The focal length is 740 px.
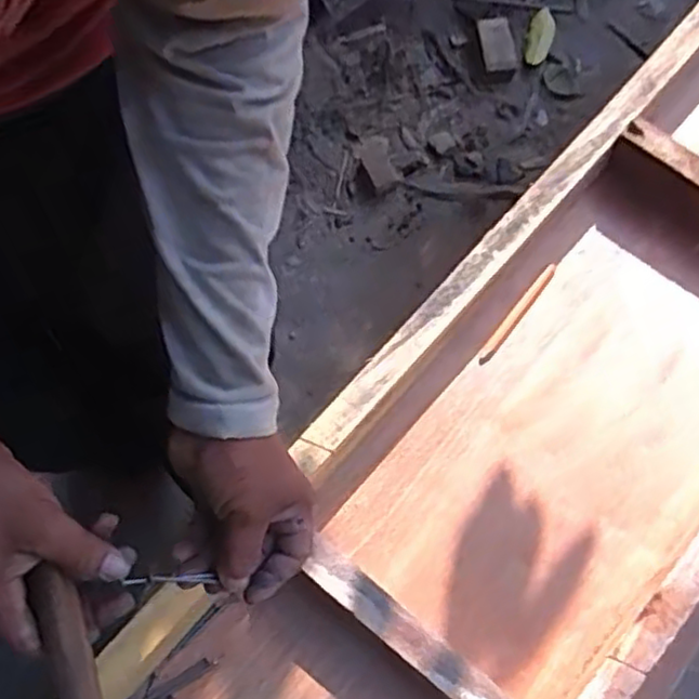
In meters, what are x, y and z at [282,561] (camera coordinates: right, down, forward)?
(-0.047, 0.151, 0.502)

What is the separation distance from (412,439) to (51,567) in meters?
0.444

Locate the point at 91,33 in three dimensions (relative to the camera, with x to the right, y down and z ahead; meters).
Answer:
(-0.144, -0.169, 0.483)

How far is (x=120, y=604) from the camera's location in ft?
1.518

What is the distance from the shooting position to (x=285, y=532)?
49.8cm

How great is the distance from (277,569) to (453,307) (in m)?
0.406

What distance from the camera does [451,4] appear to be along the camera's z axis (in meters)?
1.486

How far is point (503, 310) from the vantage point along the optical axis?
875 millimetres

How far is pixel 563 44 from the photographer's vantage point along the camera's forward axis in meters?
1.492

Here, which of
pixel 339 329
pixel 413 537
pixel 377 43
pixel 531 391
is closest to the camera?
pixel 413 537

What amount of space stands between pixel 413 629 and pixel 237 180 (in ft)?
1.354

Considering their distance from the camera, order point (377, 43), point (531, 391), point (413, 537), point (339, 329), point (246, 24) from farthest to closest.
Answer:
point (377, 43) → point (339, 329) → point (531, 391) → point (413, 537) → point (246, 24)

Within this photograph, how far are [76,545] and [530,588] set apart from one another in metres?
0.468

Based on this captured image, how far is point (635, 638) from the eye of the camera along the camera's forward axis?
63.0cm

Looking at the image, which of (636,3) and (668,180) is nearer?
(668,180)

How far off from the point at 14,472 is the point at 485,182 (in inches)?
42.94

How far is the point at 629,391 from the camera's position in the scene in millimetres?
829

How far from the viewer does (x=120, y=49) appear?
17.69 inches

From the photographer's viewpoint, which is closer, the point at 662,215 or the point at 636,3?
the point at 662,215

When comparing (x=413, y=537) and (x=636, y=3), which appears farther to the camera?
(x=636, y=3)

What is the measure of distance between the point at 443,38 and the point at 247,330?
1151mm

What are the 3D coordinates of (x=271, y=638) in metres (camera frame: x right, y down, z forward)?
(-0.078, 0.287, 0.687)

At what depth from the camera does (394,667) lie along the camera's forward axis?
2.241ft
